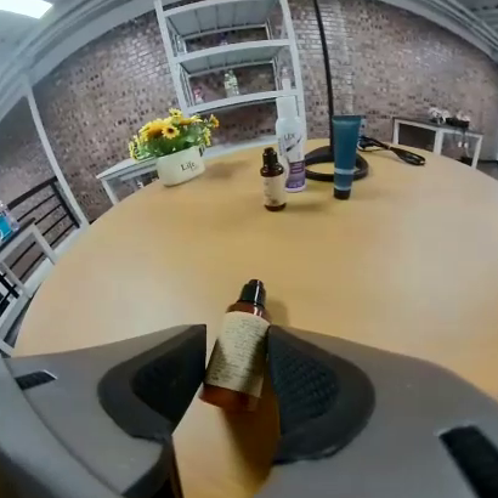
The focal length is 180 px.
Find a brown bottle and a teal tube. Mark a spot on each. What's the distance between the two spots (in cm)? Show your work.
Brown bottle: pixel (275, 197), depth ~ 24.3 cm
Teal tube: pixel (345, 124), depth ~ 19.0 cm
Offset in the image plane ~ 12.2 cm
Depth offset = 24.3 - 19.0 = 5.3 cm
Straight-line distance = sqrt(offset in the image plane**2 + depth offset**2) = sqrt(12.2**2 + 5.3**2) = 13.3 cm
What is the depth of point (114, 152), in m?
2.023
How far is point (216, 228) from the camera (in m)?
0.249
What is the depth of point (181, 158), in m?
0.441
